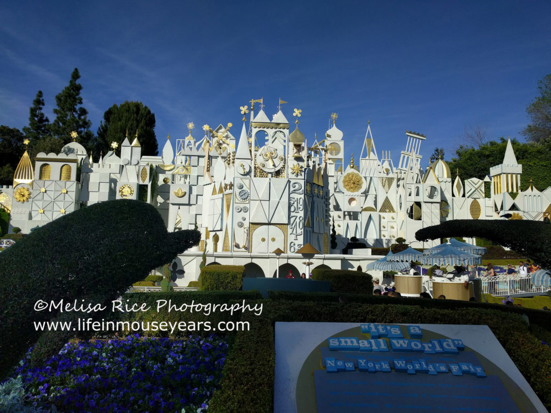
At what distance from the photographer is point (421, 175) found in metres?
59.9

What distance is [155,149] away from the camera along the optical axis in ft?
218

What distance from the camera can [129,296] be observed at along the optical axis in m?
11.6

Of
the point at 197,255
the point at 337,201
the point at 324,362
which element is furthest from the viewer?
the point at 337,201

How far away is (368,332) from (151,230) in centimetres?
416

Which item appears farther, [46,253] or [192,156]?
[192,156]

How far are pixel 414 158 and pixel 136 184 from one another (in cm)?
3650

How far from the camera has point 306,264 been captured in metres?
26.7

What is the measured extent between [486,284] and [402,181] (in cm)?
2635

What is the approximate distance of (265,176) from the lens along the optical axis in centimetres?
3147

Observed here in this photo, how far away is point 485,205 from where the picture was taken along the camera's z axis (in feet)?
164

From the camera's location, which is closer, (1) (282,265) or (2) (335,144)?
(1) (282,265)

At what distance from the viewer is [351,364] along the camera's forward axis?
5.93 meters

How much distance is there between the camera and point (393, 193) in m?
47.6

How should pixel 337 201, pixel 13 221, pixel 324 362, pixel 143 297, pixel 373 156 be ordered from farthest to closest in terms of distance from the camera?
1. pixel 373 156
2. pixel 337 201
3. pixel 13 221
4. pixel 143 297
5. pixel 324 362

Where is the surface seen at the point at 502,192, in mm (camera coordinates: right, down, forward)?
(28229, -1704, 49406)

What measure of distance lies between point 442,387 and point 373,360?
3.31 feet

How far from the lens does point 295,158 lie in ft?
105

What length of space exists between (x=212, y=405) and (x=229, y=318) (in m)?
5.36

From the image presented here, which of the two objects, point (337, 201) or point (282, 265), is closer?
point (282, 265)

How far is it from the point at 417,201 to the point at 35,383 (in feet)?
147

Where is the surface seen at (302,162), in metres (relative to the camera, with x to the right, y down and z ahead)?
(2.13, -3.51, 31.88)

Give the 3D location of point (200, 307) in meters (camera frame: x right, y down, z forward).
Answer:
(-2.15, 2.91, 11.40)
